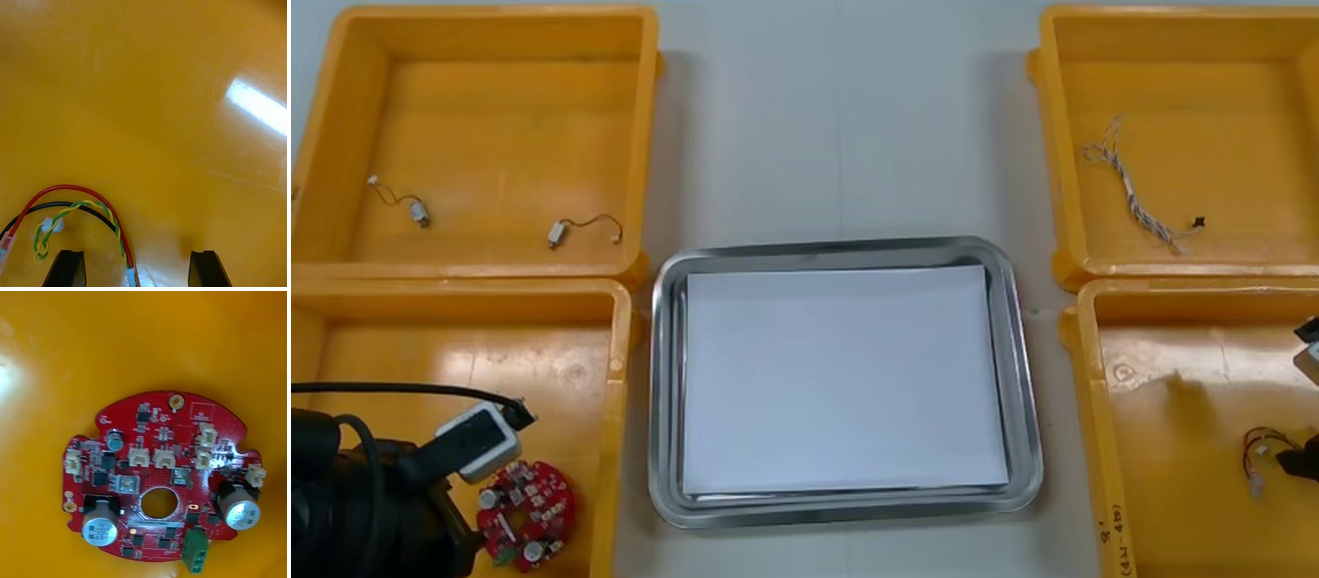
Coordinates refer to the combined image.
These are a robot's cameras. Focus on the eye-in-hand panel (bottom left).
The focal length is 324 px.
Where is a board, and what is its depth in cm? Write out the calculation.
Location: (160, 478)
Endpoints: (63, 455), (258, 497)
Apparent size = sqrt((258 - 63)^2 + (497 - 455)^2) = 199 px
True size: about 8.8 cm
Distance = focal length * true size / apparent size = 324 * 8.8 / 199 = 14.3 cm
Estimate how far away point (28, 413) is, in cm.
14.7
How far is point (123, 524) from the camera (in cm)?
16.0
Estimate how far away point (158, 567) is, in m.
0.176
